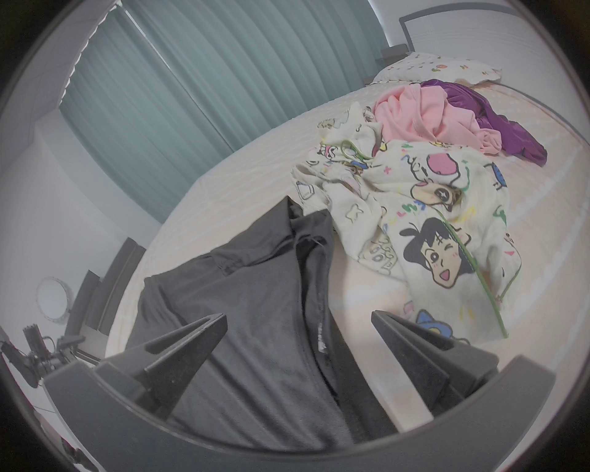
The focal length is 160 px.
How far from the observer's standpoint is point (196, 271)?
0.886ft

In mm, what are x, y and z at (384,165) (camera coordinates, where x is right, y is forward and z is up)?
(83, 127, 65)

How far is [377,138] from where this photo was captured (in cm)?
15.9

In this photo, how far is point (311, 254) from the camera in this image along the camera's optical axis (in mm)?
166

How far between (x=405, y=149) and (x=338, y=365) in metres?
0.189

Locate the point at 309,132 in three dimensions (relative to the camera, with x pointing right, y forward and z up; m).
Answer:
(0.055, 0.500, 0.367)

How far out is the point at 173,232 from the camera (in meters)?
0.570

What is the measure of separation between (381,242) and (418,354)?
0.283 feet

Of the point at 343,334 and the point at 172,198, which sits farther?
the point at 172,198

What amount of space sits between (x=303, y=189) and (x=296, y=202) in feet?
0.217

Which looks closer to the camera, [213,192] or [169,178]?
[213,192]

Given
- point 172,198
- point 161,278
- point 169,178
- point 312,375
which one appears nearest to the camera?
point 312,375

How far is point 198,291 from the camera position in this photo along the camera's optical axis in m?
0.234

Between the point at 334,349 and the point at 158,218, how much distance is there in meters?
2.702

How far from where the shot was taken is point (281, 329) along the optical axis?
14.0 centimetres

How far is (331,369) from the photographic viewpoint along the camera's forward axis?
0.333 feet

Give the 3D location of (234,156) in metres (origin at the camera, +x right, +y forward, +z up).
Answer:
(-0.396, 0.940, 0.522)

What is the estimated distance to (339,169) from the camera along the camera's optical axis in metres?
0.179

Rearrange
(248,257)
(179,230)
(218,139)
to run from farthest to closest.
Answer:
(218,139)
(179,230)
(248,257)

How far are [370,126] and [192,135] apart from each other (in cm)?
167.8

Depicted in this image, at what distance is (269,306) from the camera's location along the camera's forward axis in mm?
156

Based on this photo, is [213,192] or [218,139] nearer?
[213,192]
